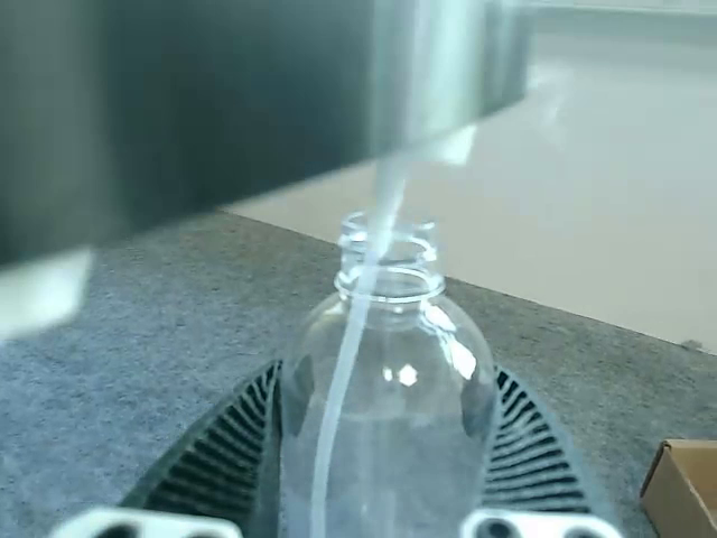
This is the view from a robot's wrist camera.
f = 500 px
The depth of the spot at pixel (222, 308) is 40.9 centimeters.
The spot at pixel (184, 493) lies at roughly 7.7 centimeters from the camera.
Between the spot at pixel (670, 504) and the spot at pixel (233, 491), the nearer to the camera turns out to be the spot at pixel (233, 491).
The spot at pixel (340, 388) sits 9.6 centimeters from the camera.
The depth of the spot at pixel (576, 365) is 36.7 centimeters.
The estimated depth of the spot at pixel (583, 305) from the camera is 43.2 centimeters.
